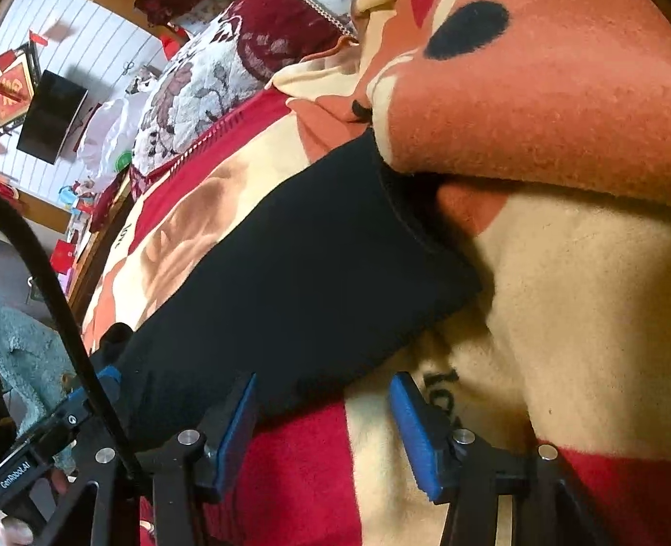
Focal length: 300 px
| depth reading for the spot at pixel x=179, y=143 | 42 cm |
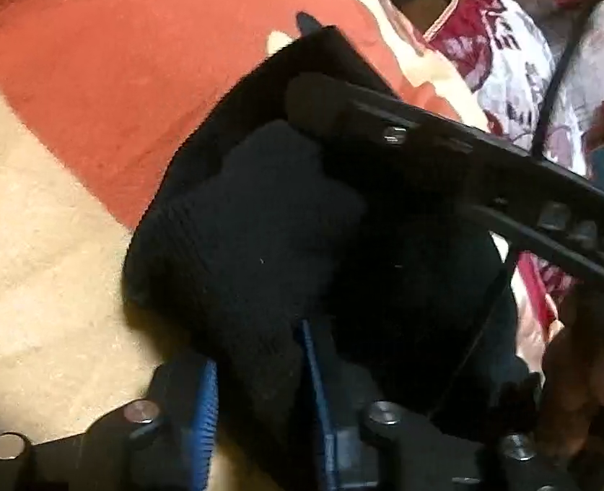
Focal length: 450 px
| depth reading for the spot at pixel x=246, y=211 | 12 cm |
